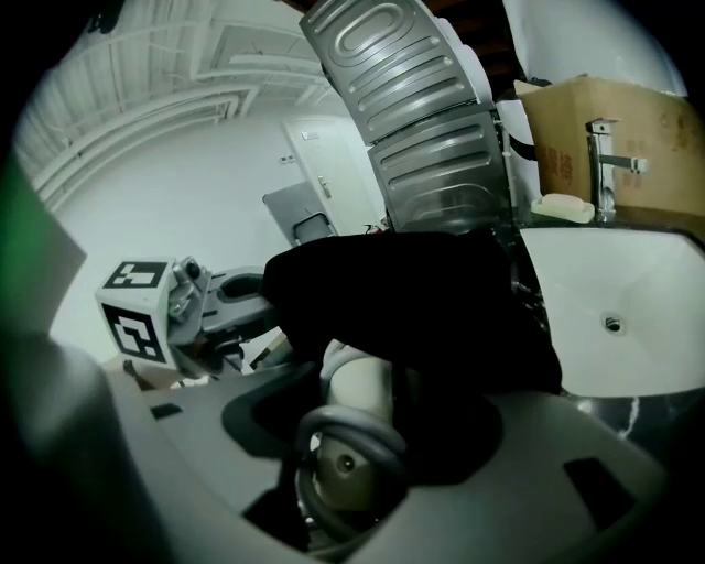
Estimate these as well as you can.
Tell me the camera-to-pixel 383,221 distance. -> 318.8 cm
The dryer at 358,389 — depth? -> 7.1 cm
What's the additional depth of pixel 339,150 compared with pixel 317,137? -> 31.7 cm
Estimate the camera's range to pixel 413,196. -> 64.7 cm
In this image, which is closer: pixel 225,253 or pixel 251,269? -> pixel 251,269
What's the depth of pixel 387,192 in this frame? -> 69.9 cm
